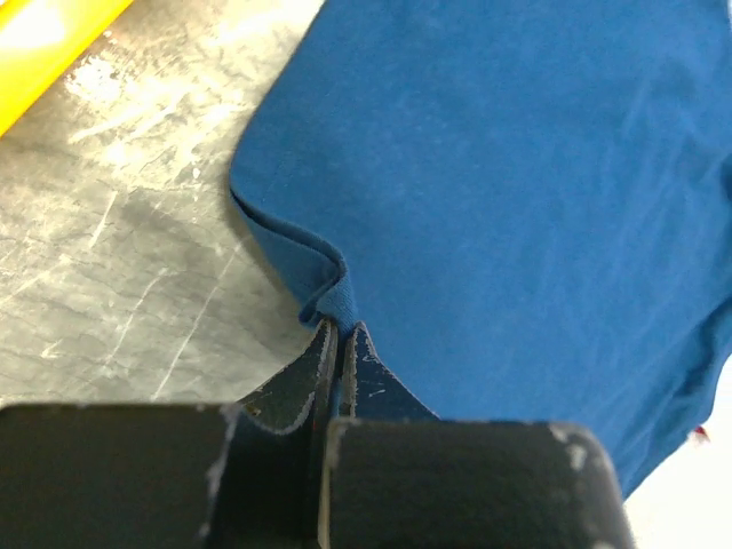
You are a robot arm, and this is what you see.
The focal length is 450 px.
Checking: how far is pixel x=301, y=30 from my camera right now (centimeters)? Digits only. 17.0
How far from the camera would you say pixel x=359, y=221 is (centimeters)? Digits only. 21.2
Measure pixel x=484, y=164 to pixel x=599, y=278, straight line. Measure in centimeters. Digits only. 17.6
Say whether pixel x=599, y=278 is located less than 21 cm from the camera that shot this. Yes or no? no
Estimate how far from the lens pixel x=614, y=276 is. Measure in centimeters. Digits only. 37.0
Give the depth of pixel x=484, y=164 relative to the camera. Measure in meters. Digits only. 0.247
